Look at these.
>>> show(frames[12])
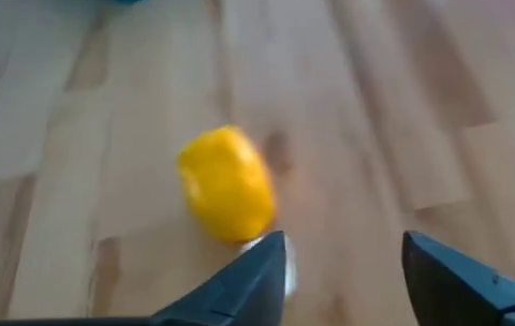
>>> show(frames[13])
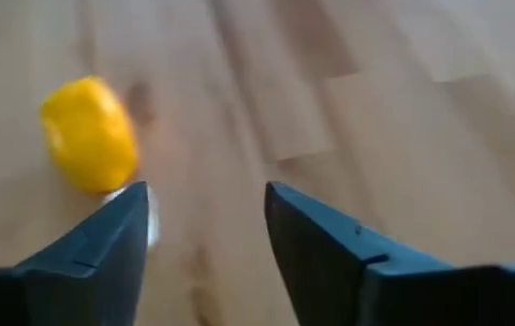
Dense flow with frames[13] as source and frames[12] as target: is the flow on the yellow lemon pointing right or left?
Right
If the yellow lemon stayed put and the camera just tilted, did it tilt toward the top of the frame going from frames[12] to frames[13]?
No
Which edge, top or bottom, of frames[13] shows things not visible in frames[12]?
Bottom
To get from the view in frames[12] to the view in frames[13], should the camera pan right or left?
Right
